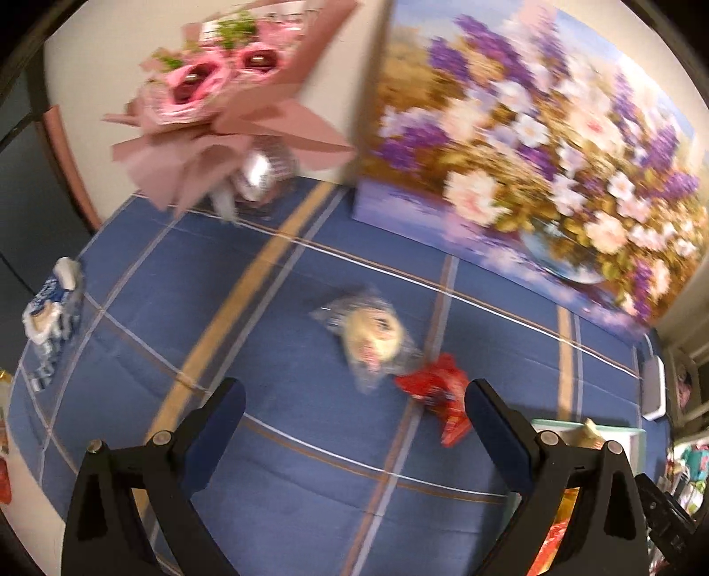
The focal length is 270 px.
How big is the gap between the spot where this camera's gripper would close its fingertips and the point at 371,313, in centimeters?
12.8

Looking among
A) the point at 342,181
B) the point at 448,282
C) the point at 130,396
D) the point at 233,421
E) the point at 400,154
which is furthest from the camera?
the point at 342,181

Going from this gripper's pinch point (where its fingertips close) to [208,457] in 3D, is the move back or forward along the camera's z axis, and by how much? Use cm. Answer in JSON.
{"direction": "back", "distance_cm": 6.1}

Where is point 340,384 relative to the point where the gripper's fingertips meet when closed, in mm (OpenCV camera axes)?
(-13, 46, 134)

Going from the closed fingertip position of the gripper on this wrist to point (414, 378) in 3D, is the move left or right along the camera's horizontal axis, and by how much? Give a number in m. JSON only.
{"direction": "right", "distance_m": 0.058}

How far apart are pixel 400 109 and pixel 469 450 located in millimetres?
388

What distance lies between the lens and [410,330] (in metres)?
0.303

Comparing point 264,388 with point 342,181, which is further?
point 342,181

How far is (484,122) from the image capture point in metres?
0.235

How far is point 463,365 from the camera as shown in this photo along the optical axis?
28.4cm

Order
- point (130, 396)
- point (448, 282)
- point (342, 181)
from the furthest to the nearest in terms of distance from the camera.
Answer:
point (342, 181) > point (448, 282) > point (130, 396)

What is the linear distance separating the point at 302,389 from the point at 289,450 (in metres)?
0.063

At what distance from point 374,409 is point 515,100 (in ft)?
1.219

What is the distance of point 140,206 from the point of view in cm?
39.6

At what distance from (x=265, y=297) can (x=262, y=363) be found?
0.266 feet

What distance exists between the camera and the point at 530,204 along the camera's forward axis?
276mm

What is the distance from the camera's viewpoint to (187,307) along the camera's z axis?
293 mm

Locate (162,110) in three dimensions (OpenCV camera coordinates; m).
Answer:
(-0.179, -0.181, 0.158)

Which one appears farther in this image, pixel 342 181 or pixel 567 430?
pixel 342 181

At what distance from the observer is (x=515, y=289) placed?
351 millimetres

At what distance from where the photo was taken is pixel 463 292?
0.339 m

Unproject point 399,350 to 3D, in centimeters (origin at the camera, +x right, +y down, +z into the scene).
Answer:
(4.4, 4.4, 25.6)

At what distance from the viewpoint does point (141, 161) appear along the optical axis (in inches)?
7.90

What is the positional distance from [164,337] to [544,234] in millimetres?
501

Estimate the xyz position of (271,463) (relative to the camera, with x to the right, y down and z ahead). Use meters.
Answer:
(-0.077, 0.149, 0.216)

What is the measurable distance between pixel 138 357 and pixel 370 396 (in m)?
0.279
